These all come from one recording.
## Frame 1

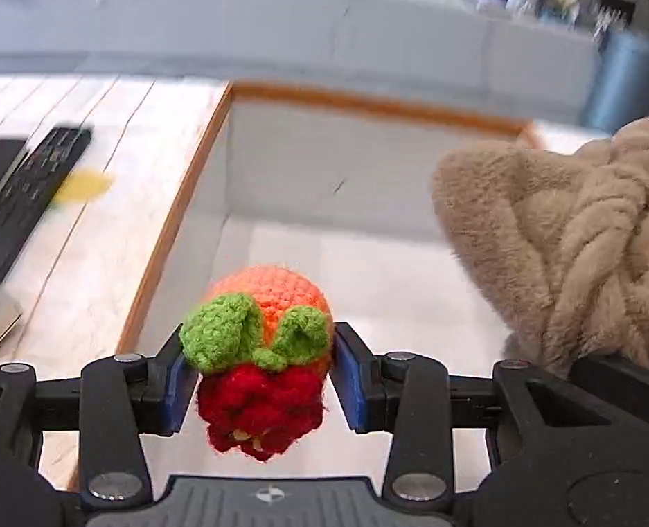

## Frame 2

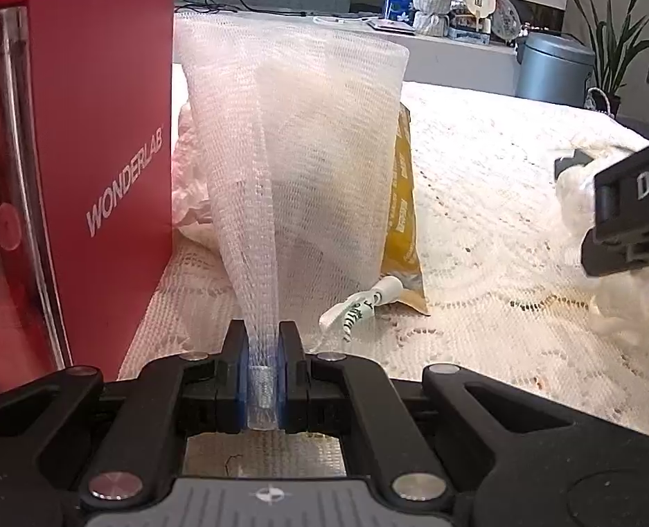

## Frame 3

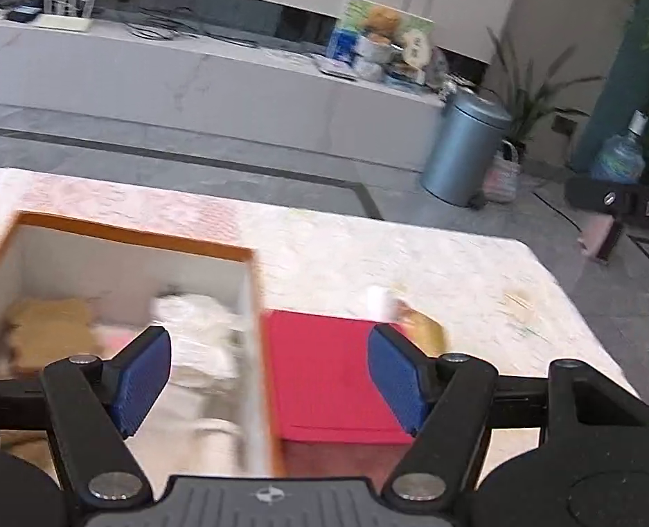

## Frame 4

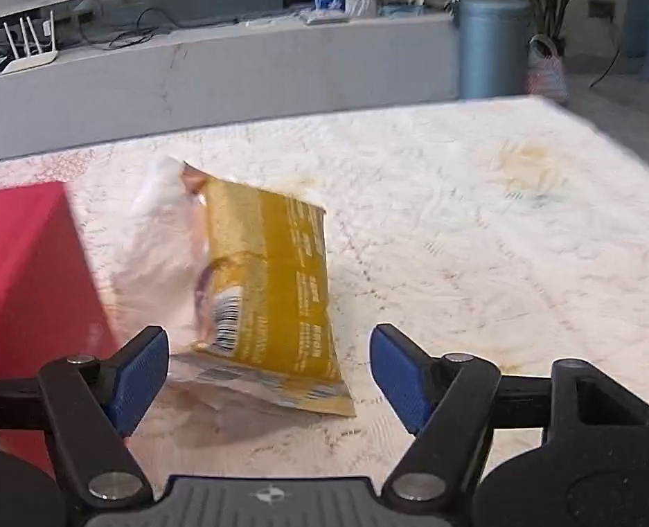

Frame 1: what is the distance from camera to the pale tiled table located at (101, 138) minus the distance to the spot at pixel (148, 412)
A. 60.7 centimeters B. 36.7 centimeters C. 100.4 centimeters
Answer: B.
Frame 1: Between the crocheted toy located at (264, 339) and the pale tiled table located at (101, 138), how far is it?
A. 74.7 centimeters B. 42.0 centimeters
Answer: B.
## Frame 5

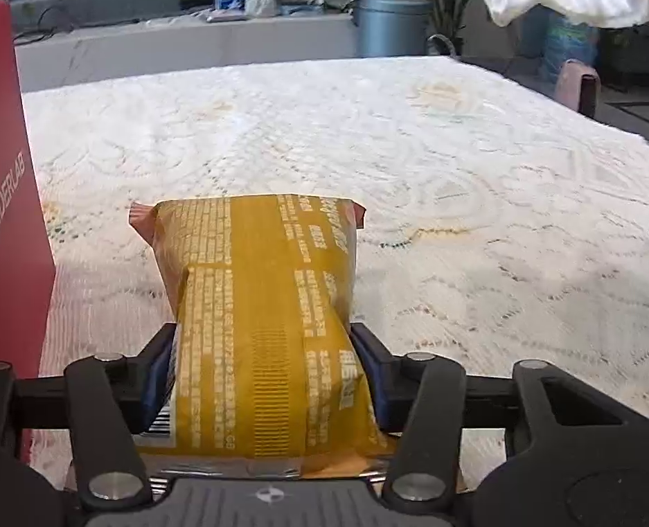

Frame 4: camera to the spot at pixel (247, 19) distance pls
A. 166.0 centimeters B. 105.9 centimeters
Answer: A.
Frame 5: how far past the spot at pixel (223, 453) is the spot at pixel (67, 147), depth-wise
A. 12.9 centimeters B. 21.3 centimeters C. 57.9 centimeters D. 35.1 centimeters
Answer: B.
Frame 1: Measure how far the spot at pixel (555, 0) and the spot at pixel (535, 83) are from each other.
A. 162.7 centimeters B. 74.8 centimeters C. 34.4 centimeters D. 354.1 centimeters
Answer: C.
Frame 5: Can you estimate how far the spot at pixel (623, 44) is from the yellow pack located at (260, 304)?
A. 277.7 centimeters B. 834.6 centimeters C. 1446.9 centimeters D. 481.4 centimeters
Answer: A.
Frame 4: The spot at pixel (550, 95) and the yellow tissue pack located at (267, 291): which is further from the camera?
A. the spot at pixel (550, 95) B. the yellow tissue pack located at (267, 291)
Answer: A.
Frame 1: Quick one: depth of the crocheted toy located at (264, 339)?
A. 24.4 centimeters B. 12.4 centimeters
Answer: B.
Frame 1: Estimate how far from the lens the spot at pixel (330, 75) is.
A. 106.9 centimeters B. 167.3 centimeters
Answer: B.
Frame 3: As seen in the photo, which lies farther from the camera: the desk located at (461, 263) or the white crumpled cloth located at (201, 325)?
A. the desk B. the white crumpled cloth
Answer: A.
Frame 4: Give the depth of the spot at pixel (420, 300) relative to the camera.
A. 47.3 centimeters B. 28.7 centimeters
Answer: B.
